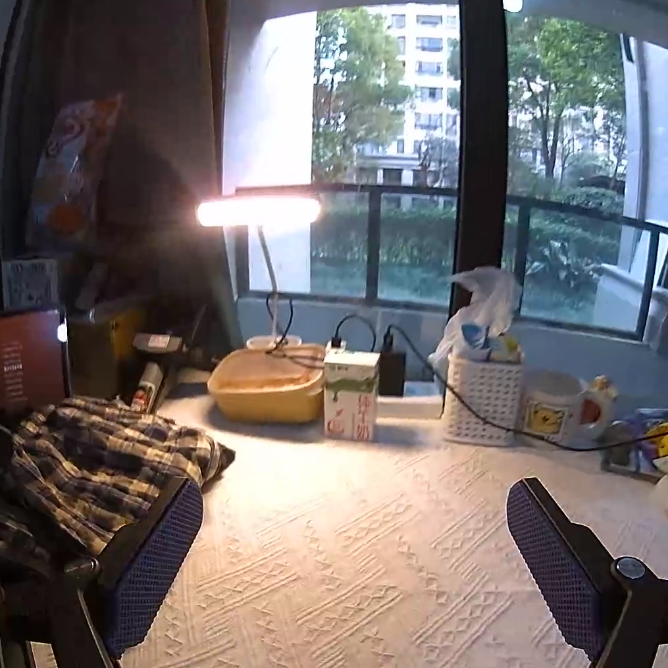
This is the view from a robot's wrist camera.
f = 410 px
Toward the milk carton located at 349,397, the white perforated basket located at 491,387 needs a camera-frame move of 18 cm to the left, 1 cm down and 2 cm forward.
direction to move the white textured cloth located at 357,616 to reach the white perforated basket located at 491,387, left or right: right
Pushing the milk carton located at 349,397 to the white textured cloth located at 357,616 moves it, in depth from the camera, closer
the on-screen vertical direction for getting the milk carton located at 349,397 to the white textured cloth located at 357,616 is down
